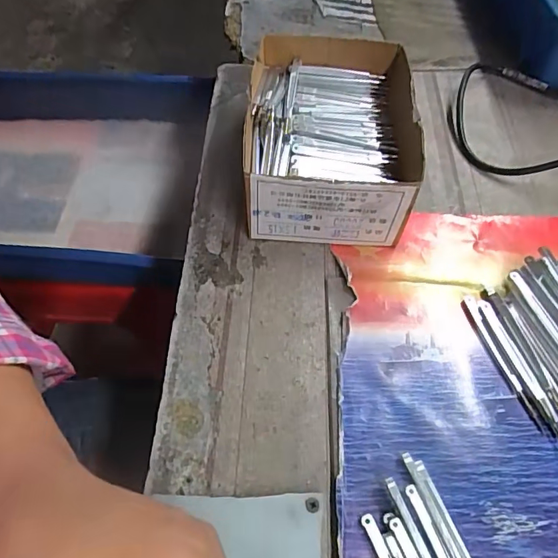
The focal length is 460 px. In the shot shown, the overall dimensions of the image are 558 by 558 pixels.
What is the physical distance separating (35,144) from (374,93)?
0.464 meters

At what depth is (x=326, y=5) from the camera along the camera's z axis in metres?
0.513

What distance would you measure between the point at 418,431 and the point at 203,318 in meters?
0.156

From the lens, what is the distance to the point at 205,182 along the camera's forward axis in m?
0.378

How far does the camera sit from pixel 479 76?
44.4 centimetres

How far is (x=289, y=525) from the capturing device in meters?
0.248

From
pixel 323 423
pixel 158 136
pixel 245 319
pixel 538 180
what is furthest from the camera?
pixel 158 136

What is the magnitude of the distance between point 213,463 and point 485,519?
155 millimetres

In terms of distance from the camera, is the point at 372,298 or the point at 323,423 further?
the point at 372,298

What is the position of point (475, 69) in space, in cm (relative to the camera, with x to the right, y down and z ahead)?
(19.2, -20.5, 43.5)

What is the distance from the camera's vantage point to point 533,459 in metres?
0.272

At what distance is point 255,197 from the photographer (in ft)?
1.012

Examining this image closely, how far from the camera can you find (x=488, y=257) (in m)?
0.342

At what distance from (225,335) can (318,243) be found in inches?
3.88

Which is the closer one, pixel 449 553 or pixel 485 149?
pixel 449 553

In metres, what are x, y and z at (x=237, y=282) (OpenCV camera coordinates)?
(-0.029, 0.002, 0.334)

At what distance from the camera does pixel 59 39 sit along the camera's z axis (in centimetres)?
150.4

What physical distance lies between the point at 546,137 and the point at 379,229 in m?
0.209

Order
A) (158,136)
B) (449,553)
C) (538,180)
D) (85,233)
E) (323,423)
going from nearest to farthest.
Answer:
(449,553)
(323,423)
(538,180)
(85,233)
(158,136)

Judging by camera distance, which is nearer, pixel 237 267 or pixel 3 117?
pixel 237 267

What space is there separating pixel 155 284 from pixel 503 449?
369 mm

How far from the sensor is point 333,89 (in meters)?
0.392

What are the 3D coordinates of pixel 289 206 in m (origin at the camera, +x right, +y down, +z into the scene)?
(0.007, -0.050, 0.313)
